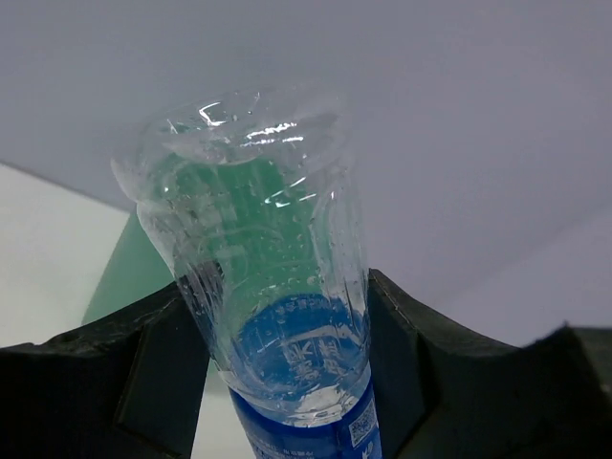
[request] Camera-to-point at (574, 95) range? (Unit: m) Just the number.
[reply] 0.474
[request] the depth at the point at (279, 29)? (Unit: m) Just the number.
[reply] 0.418
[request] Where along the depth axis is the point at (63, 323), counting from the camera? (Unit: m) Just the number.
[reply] 0.459
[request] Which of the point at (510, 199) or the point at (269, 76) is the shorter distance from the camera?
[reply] point at (269, 76)
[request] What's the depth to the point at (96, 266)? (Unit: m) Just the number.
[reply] 0.528
